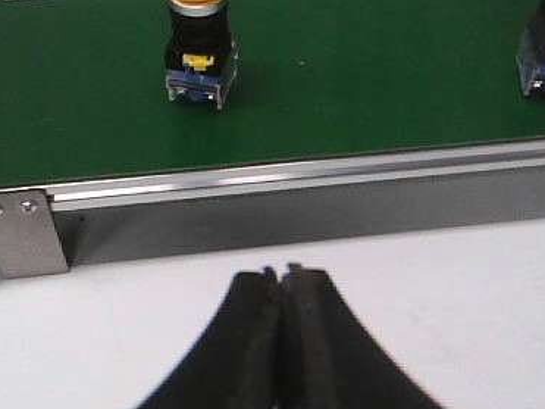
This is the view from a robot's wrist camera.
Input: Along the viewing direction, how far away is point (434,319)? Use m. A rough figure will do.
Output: 0.38m, roughly.
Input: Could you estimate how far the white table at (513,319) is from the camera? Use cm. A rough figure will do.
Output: Roughly 38cm from the viewpoint.
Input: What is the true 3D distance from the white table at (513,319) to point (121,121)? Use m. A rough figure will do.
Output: Around 0.23m, point to point.
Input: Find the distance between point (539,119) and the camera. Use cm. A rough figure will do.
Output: Somewhere near 37cm.
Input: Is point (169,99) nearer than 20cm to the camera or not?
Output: Nope
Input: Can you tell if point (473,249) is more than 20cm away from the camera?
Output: Yep
